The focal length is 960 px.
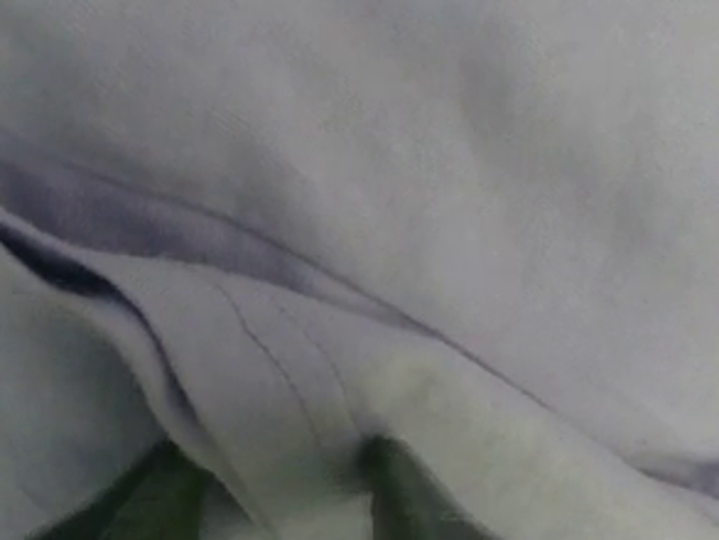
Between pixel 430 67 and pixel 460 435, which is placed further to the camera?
pixel 460 435

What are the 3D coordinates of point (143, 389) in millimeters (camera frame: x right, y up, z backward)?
(-32, -18, -142)

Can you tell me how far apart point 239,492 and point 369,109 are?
65mm

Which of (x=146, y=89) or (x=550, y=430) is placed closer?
(x=146, y=89)

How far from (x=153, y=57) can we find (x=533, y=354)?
8.4 cm

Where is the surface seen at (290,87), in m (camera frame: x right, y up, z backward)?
(-0.010, 0.025, -0.136)

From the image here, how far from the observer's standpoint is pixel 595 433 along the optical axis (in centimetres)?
18.1

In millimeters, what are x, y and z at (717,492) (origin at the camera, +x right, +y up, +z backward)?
(73, -45, -195)

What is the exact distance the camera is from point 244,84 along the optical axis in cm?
13.3

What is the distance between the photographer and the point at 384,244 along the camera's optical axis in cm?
15.3

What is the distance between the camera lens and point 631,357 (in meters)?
0.179

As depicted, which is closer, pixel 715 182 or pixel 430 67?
pixel 430 67

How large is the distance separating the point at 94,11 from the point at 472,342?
82mm

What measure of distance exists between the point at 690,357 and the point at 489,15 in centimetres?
8.0

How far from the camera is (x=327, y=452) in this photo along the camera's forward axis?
0.160 meters

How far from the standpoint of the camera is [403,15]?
14.1cm

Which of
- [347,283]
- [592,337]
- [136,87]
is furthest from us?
[592,337]

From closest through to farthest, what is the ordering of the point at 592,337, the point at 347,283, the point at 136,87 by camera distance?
the point at 136,87 → the point at 347,283 → the point at 592,337

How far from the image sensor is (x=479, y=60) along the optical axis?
0.148m

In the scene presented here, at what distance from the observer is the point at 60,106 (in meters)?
0.125

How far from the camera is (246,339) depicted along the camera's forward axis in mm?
148

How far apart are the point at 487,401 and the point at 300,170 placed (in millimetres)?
55

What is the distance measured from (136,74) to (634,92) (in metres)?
0.080
